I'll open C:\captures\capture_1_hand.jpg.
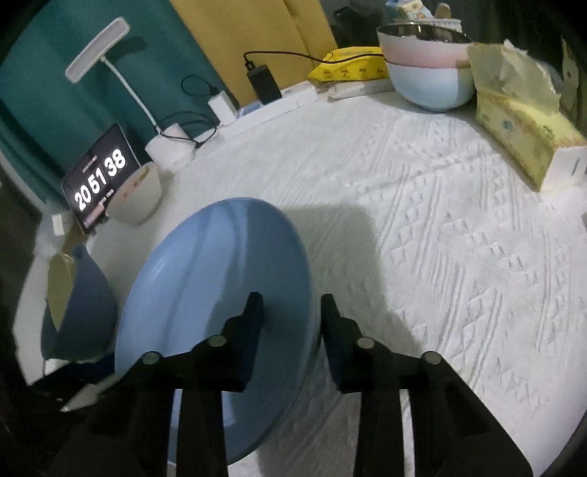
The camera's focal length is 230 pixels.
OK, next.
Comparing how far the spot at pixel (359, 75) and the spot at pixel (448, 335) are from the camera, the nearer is the spot at pixel (448, 335).
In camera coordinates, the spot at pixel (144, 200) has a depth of 28.8cm.
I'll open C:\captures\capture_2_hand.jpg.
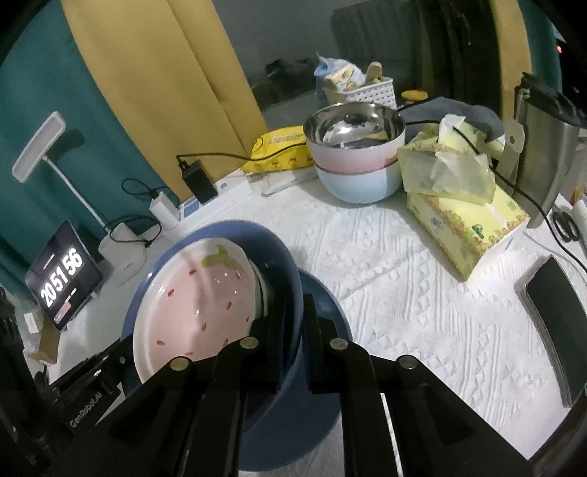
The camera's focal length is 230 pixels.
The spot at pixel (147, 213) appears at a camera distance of 41.6cm.
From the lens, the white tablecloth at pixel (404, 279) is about 19.8cm away.
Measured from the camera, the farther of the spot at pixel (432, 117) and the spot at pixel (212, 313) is the spot at pixel (432, 117).
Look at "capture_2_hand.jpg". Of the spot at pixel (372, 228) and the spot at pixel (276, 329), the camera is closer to the spot at pixel (276, 329).
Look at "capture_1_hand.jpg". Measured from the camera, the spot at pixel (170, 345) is 15.8cm away.
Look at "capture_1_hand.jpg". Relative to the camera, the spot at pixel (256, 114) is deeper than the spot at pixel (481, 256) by 22.7cm.
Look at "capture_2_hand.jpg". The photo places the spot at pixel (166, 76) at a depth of 23.9cm.
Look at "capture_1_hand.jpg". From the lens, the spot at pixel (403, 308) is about 12.5cm away.
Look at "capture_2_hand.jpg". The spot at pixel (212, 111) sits 31.7cm from the camera.
